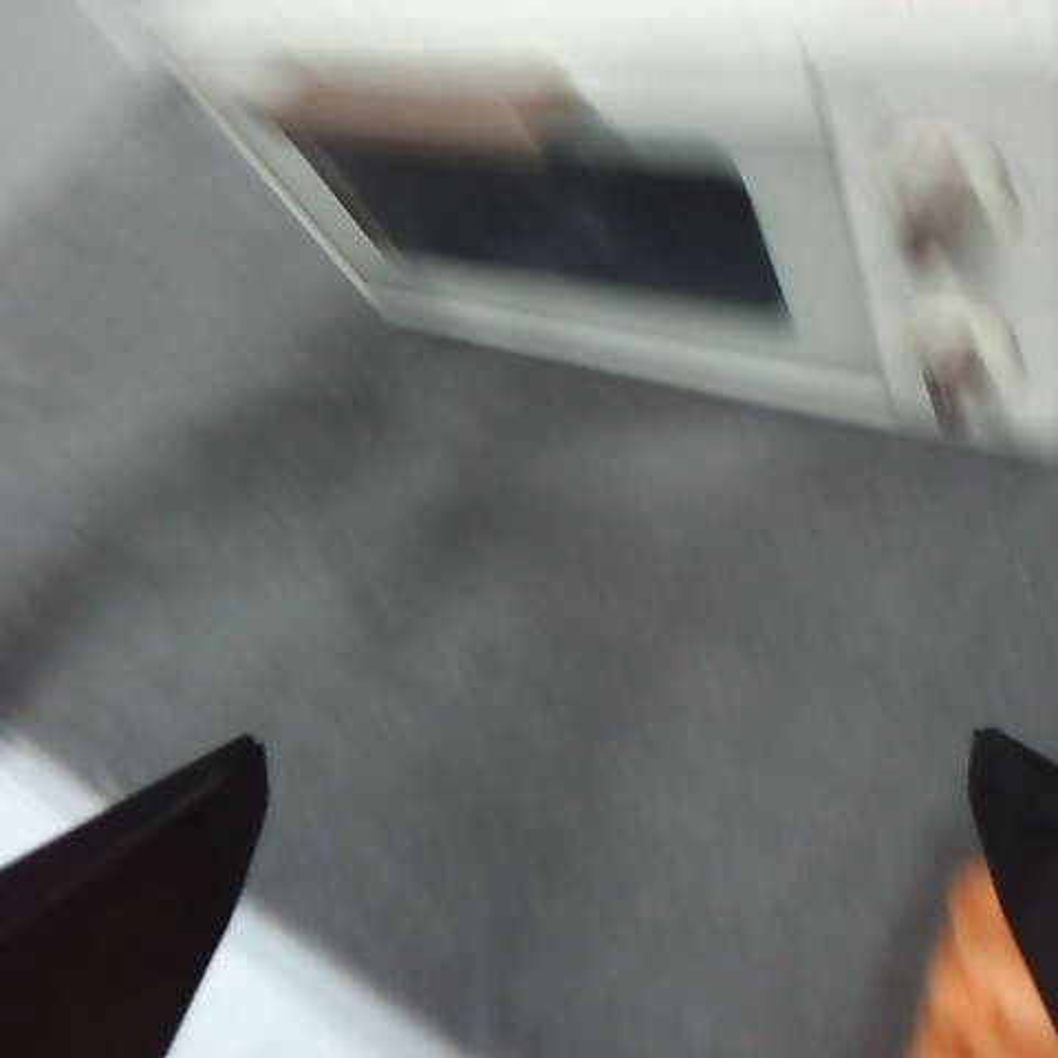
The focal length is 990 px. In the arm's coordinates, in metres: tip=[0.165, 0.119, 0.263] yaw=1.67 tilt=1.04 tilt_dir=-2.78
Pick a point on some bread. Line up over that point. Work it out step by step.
Bread: pixel (986, 992)
Going straight down, the gripper lands at: (928, 1048)
Offset right in the picture ≈ 0.021 m
Offset up in the picture ≈ 0.012 m
Picture right, in the arm's axes = (cos(yaw), sin(yaw)) = (cos(1.67), sin(1.67)) = (-0.099, 0.995)
Picture up, in the arm's axes = (-sin(yaw), cos(yaw)) = (-0.995, -0.099)
Move = offset right × picture right + offset up × picture up = 0.021 × (-0.099, 0.995) + 0.012 × (-0.995, -0.099) = (-0.014, 0.020) m
Goal = tip + move = (0.165, 0.119) + (-0.014, 0.020) = (0.151, 0.139) m
Distance to move = √((-0.014)² + 0.020²) = 0.024 m
Lined up already (within 0.02 m)? 0.024 ≥ 0.02, so no
